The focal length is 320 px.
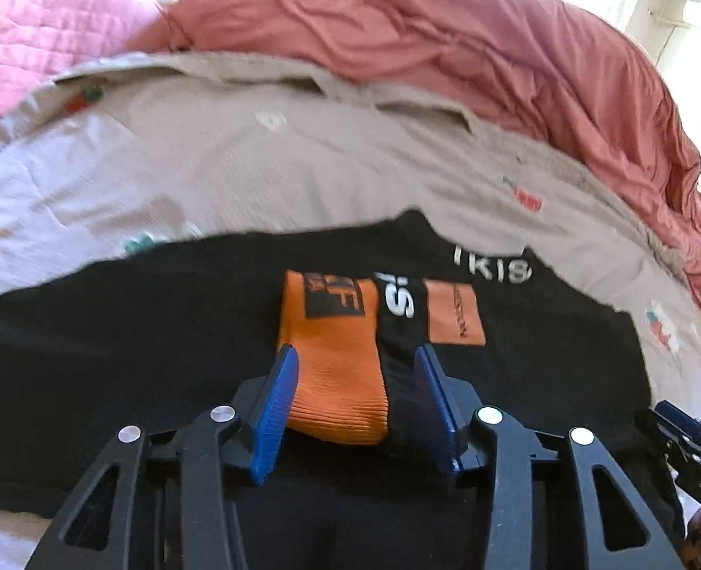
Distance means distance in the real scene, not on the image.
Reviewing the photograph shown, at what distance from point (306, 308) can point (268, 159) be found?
0.17m

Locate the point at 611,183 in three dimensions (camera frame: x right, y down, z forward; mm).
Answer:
(510, -194, 452)

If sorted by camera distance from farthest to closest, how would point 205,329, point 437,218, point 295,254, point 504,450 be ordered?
point 437,218 > point 295,254 > point 205,329 > point 504,450

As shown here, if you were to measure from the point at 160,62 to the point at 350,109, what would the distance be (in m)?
0.26

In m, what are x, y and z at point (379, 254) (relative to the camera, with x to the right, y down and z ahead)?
(0.019, -0.020, 0.210)

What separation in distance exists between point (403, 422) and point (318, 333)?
0.06 m

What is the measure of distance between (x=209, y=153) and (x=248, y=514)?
0.27 m

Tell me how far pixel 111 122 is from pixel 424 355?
365 mm

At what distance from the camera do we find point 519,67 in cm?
41.6

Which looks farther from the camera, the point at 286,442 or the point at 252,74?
the point at 252,74

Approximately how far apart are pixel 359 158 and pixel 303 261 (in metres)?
0.16

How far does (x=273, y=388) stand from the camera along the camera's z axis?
0.09 meters

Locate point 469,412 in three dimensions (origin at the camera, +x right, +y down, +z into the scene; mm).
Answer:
(32, 35, 79)

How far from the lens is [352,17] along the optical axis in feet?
1.20

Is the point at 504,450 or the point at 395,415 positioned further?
the point at 395,415

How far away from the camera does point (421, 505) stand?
121 millimetres

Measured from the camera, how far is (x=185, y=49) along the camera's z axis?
0.42m

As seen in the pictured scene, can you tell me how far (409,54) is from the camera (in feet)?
1.30

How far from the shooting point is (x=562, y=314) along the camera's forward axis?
0.24m

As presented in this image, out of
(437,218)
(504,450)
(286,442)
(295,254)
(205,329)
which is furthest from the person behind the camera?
(437,218)

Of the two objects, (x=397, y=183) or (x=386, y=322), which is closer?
(x=386, y=322)

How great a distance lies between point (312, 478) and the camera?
0.12 m

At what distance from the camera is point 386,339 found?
165 millimetres
